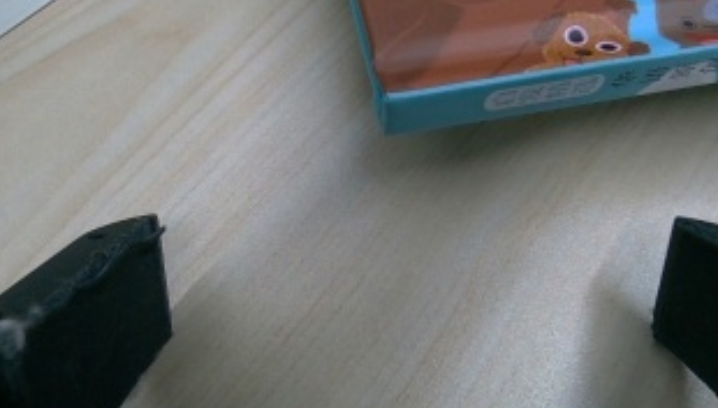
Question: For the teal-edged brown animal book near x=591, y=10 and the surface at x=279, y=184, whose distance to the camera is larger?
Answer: surface at x=279, y=184

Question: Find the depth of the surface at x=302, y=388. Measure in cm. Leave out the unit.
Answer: 9.0

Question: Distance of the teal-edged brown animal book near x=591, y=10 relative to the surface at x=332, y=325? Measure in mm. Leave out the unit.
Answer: 72

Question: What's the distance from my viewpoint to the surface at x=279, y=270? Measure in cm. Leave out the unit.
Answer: 10.0

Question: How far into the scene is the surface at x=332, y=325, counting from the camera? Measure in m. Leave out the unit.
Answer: 0.095

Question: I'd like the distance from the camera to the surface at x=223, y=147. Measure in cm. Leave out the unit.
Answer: 11.3

